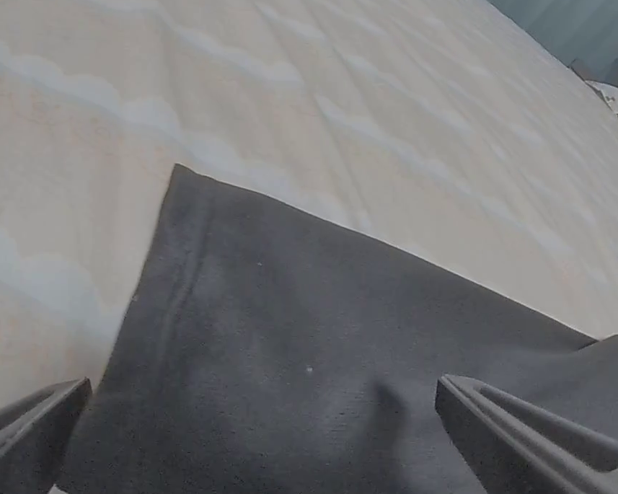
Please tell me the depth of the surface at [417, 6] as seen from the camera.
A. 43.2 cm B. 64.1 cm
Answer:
A
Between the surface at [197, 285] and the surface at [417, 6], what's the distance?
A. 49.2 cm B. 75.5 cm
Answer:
A
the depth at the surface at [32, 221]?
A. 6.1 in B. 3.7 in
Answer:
B
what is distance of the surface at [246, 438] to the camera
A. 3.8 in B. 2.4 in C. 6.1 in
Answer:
A
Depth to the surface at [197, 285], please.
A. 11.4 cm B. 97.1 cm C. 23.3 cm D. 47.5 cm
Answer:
A
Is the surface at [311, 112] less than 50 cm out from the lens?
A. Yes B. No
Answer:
A
